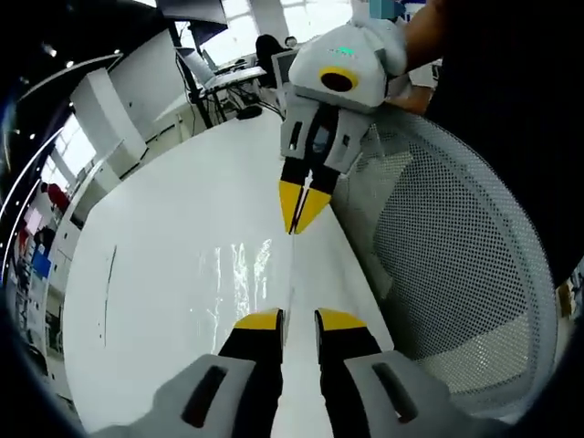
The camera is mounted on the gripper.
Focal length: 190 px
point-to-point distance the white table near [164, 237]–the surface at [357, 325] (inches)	16.1
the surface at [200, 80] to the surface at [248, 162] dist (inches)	19.3
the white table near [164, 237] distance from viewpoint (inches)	13.6
